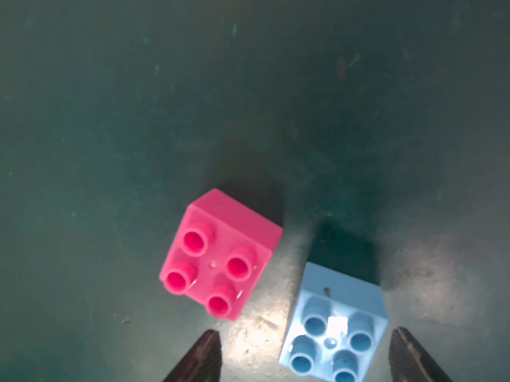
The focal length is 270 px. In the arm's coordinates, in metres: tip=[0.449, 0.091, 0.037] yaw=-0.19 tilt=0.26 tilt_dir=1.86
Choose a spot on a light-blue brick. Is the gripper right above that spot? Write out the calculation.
Light-blue brick: pixel (339, 323)
Where the gripper would land: (297, 342)
Offset right in the picture ≈ 0.015 m
Offset up in the picture ≈ 0.009 m
Picture right, in the arm's axes = (cos(yaw), sin(yaw)) = (cos(-0.19), sin(-0.19)) = (0.982, -0.189)
Picture up, in the arm's axes = (-sin(yaw), cos(yaw)) = (0.189, 0.982)
Move = offset right · picture right + offset up · picture up = 0.015 · (0.982, -0.189) + 0.009 · (0.189, 0.982) = (0.016, 0.006) m
Goal = tip + move = (0.449, 0.091) + (0.016, 0.006) = (0.465, 0.097) m
Distance to move = √(0.016² + 0.006²) = 0.017 m
Lined up (within 0.02 m)? 0.017 < 0.02, so yes
